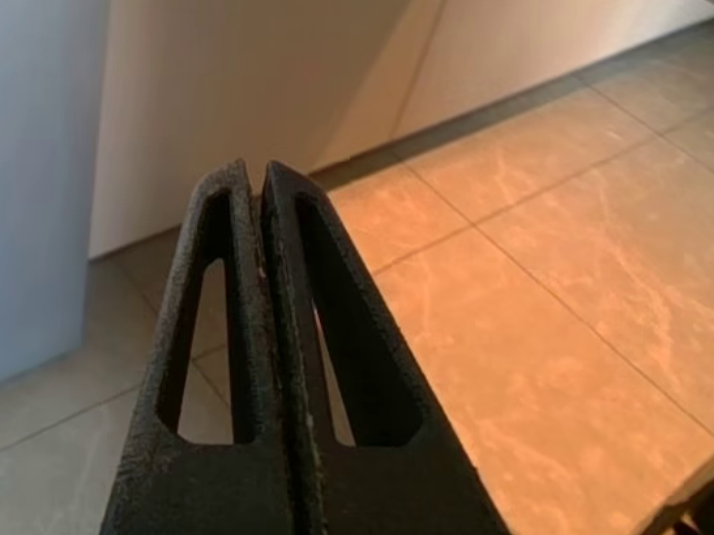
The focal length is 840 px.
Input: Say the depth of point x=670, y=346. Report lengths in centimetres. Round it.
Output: It's roughly 140 cm from the lens.
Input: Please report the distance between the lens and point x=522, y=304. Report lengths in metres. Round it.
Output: It's about 1.38 m away.
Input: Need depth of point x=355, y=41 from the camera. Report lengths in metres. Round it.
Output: 1.17 m, roughly.
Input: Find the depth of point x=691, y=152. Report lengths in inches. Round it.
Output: Its depth is about 69 in.
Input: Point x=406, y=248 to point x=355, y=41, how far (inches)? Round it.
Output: Best guess: 15 in.
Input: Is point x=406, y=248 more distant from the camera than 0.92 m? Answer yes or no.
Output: yes
